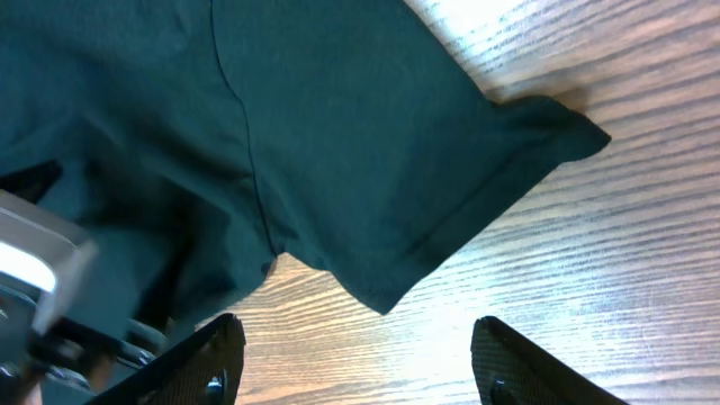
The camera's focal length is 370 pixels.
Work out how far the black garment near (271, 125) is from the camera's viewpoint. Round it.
20 centimeters

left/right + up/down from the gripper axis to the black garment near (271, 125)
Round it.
Left: 5 centimeters, up: 3 centimeters

